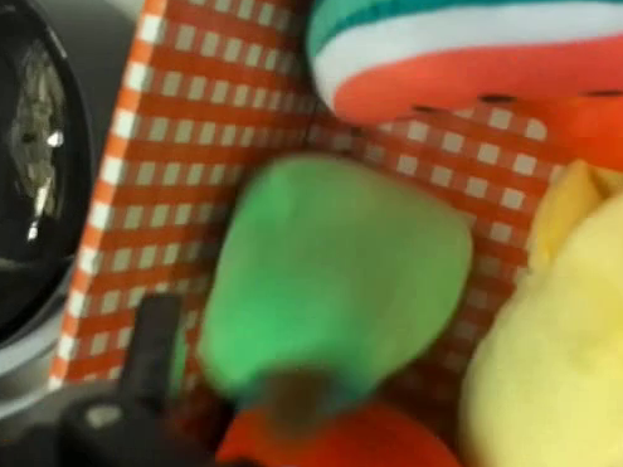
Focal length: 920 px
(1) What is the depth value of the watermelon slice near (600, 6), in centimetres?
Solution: About 15.7 centimetres
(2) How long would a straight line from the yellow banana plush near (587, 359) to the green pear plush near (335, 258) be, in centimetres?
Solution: About 6.4 centimetres
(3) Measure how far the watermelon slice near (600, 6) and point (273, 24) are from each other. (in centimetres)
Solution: About 10.6 centimetres
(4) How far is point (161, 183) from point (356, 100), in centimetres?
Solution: About 5.0 centimetres
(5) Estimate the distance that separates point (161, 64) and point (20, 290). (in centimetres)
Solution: About 6.9 centimetres
